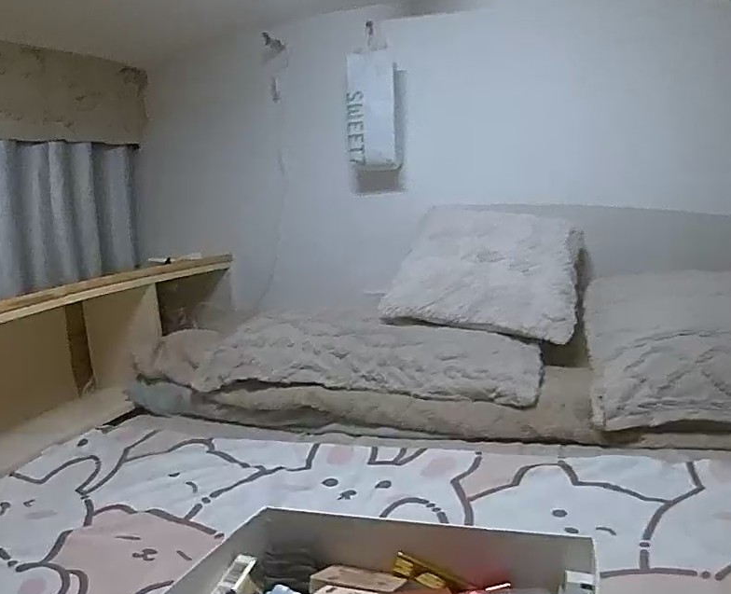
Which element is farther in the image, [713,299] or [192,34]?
[192,34]

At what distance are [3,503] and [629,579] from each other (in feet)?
2.948

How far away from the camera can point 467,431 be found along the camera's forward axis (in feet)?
3.121

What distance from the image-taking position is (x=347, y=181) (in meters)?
1.470

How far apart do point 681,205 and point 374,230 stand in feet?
2.470

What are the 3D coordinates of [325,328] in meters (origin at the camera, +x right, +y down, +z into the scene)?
(-0.078, 0.062, 1.147)

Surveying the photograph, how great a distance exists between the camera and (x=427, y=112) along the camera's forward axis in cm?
137.7

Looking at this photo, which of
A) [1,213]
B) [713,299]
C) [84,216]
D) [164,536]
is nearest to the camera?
[164,536]

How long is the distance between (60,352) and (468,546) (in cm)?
121.1

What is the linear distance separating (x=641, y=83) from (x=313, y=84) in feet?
2.654

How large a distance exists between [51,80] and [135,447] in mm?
1008

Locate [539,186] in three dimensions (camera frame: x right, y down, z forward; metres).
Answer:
(0.401, -0.279, 1.317)

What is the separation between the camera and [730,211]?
1168mm

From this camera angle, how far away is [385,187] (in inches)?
56.73

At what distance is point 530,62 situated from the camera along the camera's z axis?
4.204 feet

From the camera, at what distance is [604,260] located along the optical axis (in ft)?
4.181

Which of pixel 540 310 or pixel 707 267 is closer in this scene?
pixel 540 310

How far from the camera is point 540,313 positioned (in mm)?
1085

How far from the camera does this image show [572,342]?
44.12 inches

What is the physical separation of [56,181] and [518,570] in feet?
4.675

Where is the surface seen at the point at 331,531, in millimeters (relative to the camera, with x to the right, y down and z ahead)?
(-32, 208, 485)

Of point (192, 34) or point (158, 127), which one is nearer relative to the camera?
point (192, 34)

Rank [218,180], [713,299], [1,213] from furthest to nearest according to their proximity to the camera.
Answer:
[218,180], [1,213], [713,299]
